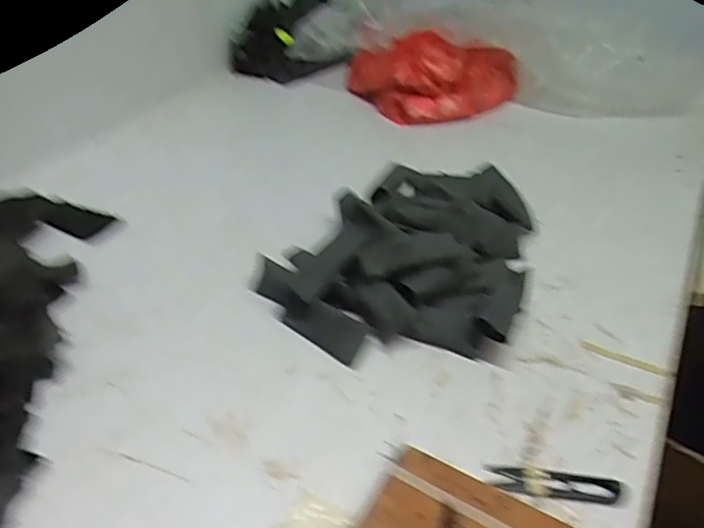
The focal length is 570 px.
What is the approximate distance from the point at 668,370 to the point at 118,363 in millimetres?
523

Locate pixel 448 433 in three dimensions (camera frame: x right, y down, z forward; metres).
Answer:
(0.083, 0.144, 0.485)

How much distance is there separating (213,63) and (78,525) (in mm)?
939

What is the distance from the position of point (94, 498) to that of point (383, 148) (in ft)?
2.07

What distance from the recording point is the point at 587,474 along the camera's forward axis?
1.481ft

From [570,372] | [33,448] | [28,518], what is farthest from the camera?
[570,372]

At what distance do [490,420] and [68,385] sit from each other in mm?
386

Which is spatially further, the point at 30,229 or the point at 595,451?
the point at 30,229

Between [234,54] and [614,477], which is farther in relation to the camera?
[234,54]

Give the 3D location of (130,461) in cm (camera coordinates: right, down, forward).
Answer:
(-18.3, 16.3, 46.8)

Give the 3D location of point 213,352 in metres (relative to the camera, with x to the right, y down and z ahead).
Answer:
(-0.136, 0.087, 0.558)

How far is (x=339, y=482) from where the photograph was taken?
1.475 feet

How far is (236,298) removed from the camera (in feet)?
2.01

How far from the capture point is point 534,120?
97.0 centimetres

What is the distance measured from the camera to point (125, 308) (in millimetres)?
604

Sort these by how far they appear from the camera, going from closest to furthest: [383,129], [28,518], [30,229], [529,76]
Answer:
[28,518], [30,229], [383,129], [529,76]

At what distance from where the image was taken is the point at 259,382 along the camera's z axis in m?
0.54

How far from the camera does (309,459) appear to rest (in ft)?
1.53

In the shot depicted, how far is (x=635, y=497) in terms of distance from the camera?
436mm

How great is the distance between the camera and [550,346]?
0.56 metres

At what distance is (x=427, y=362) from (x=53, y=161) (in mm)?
606

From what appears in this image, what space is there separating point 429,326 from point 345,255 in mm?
116

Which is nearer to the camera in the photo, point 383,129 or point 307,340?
point 307,340
